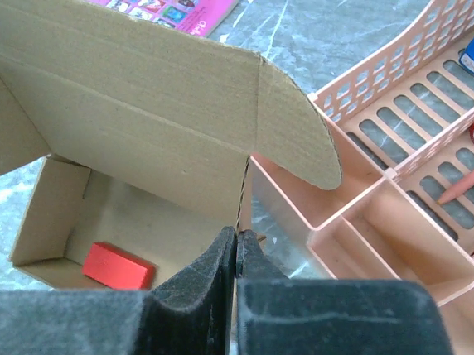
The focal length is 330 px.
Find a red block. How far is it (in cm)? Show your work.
Location: (118, 269)
Endpoints: (88, 255), (151, 284)
Apparent span = sqrt((151 - 88)^2 + (284 - 255)^2) = 69 px
Real span ≈ 6.1 cm
Distance from the camera = focal length * real span / apparent span = 330 * 6.1 / 69 = 29.2 cm
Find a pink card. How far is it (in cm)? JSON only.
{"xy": [195, 16], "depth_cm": 39.5}
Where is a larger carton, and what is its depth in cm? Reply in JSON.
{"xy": [147, 116], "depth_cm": 16.1}
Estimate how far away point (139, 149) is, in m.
0.190
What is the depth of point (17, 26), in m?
0.156
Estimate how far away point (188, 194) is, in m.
0.206
